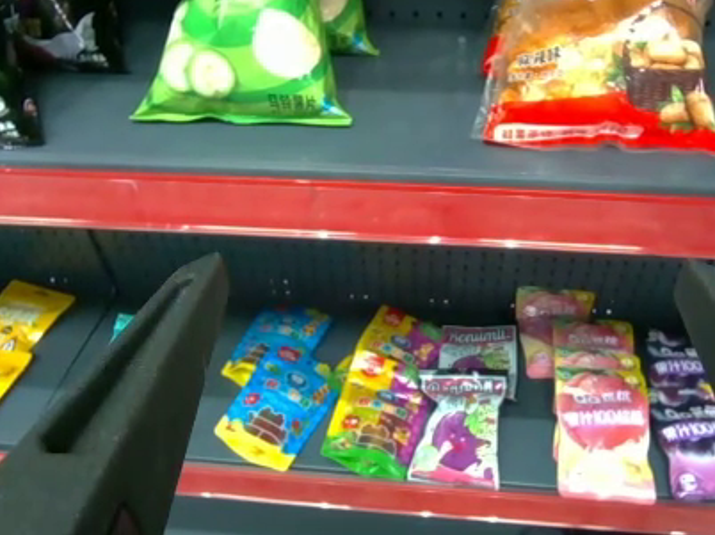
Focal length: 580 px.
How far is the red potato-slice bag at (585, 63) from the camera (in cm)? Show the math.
Actual span ~ 15.1 cm
Opposite edges: (490, 63), (705, 63)
Span in pixels = 705 - 490 = 215 px
Distance from the camera = focal length * actual span / span in pixels = 580 * 15.1 / 215 = 40.7 cm
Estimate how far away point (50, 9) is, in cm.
49.0
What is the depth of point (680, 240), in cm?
38.9
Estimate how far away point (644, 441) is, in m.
0.695
